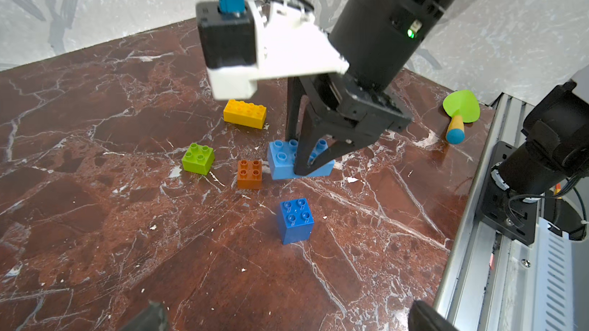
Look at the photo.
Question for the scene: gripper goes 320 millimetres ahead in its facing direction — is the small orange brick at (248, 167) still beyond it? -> No
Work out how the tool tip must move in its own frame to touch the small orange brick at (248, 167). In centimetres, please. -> Left by 5.1 centimetres; down by 4.7 centimetres; forward by 23.2 centimetres
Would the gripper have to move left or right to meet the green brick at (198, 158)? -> Left
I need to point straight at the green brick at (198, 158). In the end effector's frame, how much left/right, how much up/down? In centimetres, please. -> Left by 11.6 centimetres; down by 3.4 centimetres
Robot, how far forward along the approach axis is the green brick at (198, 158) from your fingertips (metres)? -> 0.229 metres
